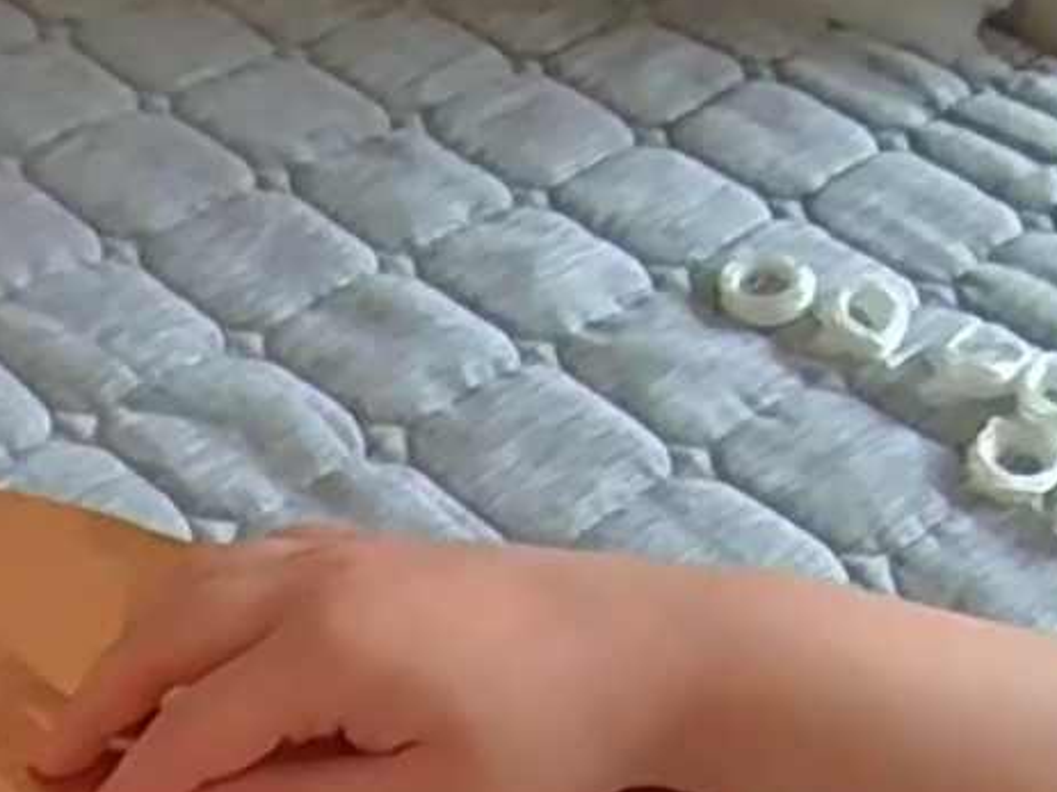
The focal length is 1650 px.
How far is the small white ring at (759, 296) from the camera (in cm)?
55.0
